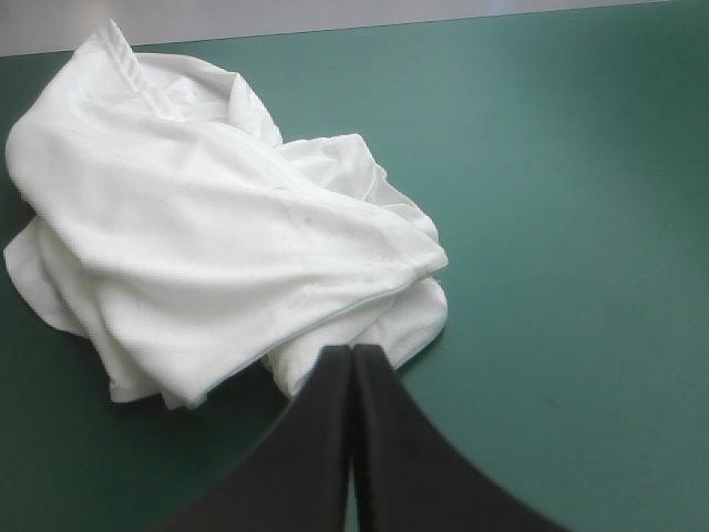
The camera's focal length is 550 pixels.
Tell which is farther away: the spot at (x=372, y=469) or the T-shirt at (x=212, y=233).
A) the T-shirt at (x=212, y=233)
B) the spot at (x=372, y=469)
A

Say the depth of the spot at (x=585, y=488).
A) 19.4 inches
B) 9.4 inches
B

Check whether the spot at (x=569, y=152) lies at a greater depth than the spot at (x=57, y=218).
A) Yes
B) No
A

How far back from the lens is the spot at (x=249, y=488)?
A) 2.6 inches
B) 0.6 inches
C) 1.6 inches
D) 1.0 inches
A

